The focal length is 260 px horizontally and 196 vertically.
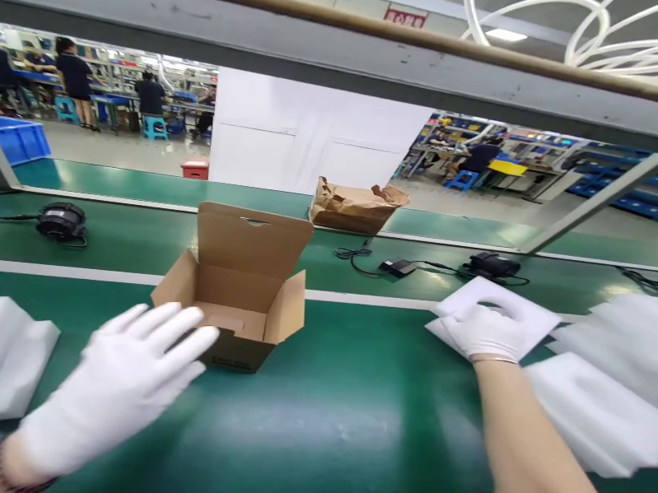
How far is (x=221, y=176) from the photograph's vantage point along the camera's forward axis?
1822 mm

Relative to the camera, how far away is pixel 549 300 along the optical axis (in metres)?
1.61

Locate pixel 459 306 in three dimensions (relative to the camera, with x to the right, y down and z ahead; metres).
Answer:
(0.247, 0.158, 0.590)

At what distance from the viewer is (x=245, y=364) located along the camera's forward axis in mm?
381

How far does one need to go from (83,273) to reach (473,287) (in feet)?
2.64

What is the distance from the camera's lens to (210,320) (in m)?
0.43

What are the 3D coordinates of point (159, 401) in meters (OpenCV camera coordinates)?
(-0.137, 0.170, 0.178)

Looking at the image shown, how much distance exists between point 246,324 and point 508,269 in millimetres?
902

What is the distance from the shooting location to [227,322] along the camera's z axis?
0.45 meters

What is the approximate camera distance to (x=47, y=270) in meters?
0.38

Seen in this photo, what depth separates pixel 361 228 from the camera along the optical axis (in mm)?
1034

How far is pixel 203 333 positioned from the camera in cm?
22.4

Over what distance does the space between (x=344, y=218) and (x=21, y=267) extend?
924mm

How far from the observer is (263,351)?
380 mm

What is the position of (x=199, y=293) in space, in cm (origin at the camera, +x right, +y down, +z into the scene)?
(-25.2, 12.5, 45.8)
